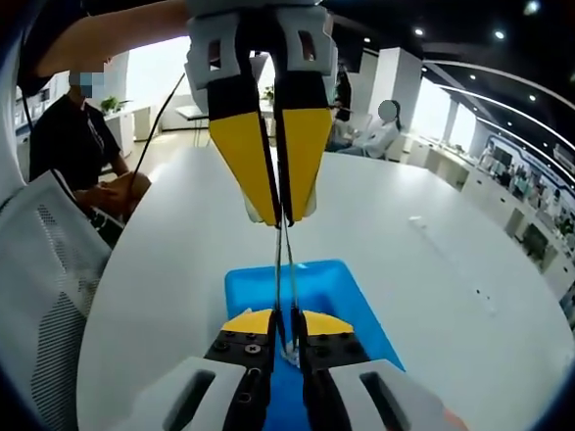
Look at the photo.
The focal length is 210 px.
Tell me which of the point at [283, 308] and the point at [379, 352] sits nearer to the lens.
the point at [379, 352]

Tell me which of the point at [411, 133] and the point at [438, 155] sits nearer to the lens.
the point at [438, 155]

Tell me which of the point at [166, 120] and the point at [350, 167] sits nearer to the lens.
the point at [350, 167]

